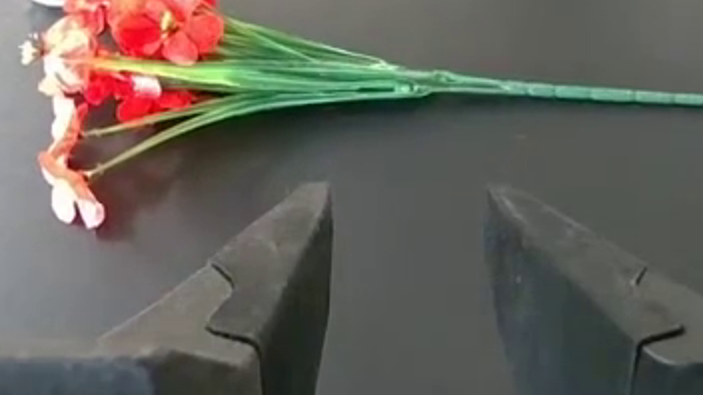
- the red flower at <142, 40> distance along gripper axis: 18 cm
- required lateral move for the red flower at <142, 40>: Left
